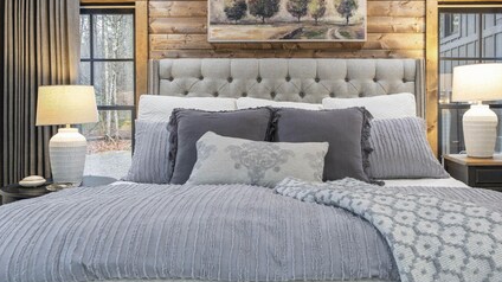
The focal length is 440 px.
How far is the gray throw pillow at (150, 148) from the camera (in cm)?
247.1
